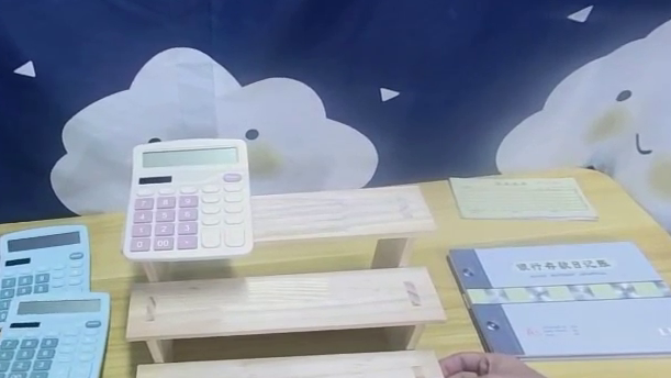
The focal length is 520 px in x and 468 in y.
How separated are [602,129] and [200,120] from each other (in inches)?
22.51

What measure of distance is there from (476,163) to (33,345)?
0.65 meters

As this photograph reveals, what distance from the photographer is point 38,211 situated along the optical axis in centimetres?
68.1

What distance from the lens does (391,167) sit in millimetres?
785

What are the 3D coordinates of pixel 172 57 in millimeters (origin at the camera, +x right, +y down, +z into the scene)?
(-189, -172, 587)

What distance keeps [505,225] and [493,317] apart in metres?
0.17

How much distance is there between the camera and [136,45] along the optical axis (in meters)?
0.56

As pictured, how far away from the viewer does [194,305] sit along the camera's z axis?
1.560ft

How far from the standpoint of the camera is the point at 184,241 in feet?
1.46

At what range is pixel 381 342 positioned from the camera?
58.8 cm

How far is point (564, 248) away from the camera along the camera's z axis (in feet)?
2.32

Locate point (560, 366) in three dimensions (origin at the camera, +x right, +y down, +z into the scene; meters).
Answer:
(0.225, 0.203, 0.583)

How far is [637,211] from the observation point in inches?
30.58

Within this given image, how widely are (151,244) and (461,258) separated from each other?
15.86 inches

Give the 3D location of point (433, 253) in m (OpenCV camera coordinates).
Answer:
(0.120, 0.092, 0.694)

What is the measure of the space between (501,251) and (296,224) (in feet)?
1.04

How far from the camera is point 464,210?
76.8cm

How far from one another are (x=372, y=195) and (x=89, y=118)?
364 millimetres
